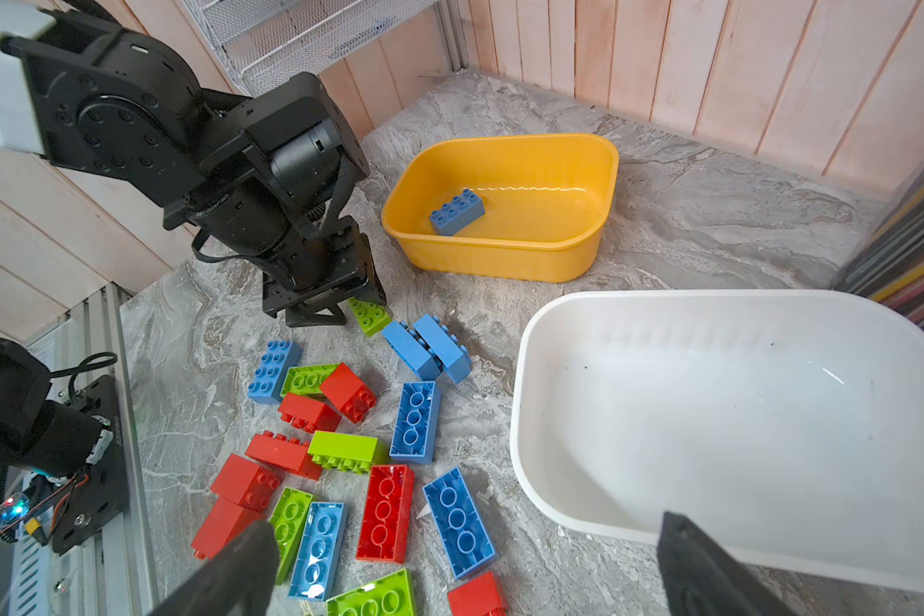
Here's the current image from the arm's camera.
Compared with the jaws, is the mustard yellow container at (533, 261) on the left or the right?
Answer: Right
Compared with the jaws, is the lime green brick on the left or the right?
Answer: Left
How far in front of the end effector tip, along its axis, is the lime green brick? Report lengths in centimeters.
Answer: 32.8 cm
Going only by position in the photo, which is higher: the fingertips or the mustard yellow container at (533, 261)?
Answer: The mustard yellow container at (533, 261)
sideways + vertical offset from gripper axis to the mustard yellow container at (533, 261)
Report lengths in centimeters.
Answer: Right 7.3 cm / down 3.4 cm
